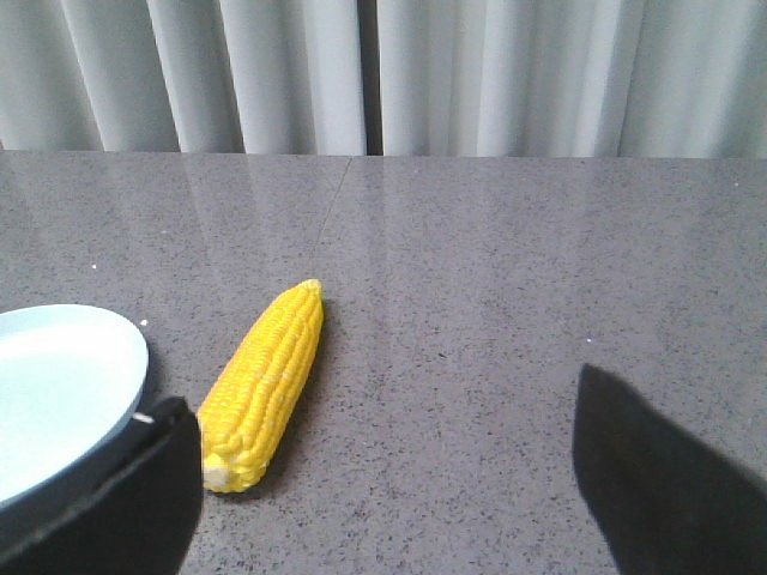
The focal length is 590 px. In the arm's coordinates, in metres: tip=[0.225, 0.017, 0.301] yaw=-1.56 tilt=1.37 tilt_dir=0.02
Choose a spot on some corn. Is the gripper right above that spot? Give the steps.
Corn: at (243, 416)
Going straight down, the gripper lands: below the image
Offset right in the image ≈ -0.086 m
Offset up in the image ≈ 0.146 m
Image right, in the arm's axes = (cos(yaw), sin(yaw)) = (cos(-1.56), sin(-1.56)) = (0.011, -1.000)
Image up, in the arm's axes = (-sin(yaw), cos(yaw)) = (1.000, 0.011)
Move = offset right × image right + offset up × image up = -0.086 × (0.011, -1.000) + 0.146 × (1.000, 0.011) = (0.145, 0.088) m
Target = tip + move = (0.225, 0.017) + (0.145, 0.088) = (0.370, 0.105) m
Distance to move = √(0.145² + 0.088²) = 0.170 m
Lined up (within 0.02 m)? 0.170 ≥ 0.02, so no
